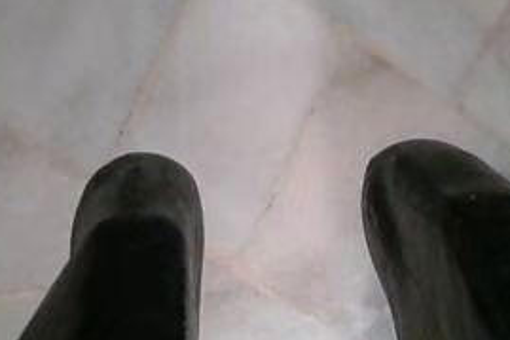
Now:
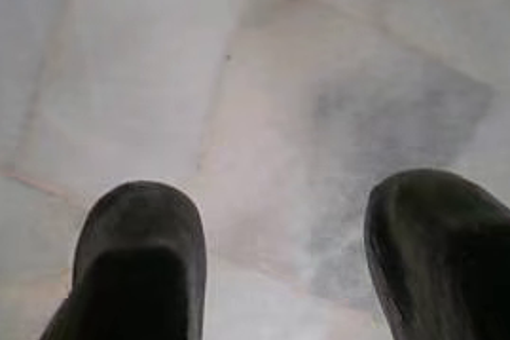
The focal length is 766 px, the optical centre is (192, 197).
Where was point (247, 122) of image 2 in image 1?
[322, 173]
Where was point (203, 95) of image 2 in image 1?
[284, 142]
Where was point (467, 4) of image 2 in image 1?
out of view
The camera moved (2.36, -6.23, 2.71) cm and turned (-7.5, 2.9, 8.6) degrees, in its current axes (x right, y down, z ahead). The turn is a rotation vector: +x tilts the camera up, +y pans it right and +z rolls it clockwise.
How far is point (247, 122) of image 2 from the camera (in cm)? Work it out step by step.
In image 1: (322, 173)
Lens distortion: small
Corrected for the turn = (322, 173) rotated by (7.5, -2.9, -8.6) degrees = (271, 56)
Disparity in y = 56 - 122 = -66 px
Pixels from centre = 56 - 197 = -141 px
Depth = (focal length * move down - pixels from centre * move ahead) / disparity = (766 * (-6.23) - (-141) * 2.71) / (-66) = (-4772.18 - (-382.11)) / (-66) = -4390.07 / (-66) = 66.5 cm
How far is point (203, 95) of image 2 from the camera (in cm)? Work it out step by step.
In image 1: (284, 142)
Lens distortion: small
Corrected for the turn = (284, 142) rotated by (7.5, -2.9, -8.6) degrees = (229, 30)
Disparity in y = 30 - 95 = -65 px
Pixels from centre = 30 - 197 = -167 px
Depth = (focal length * move down - pixels from centre * move ahead) / disparity = (766 * (-6.23) - (-167) * 2.71) / (-65) = (-4772.18 - (-452.57)) / (-65) = -4319.61 / (-65) = 66.5 cm
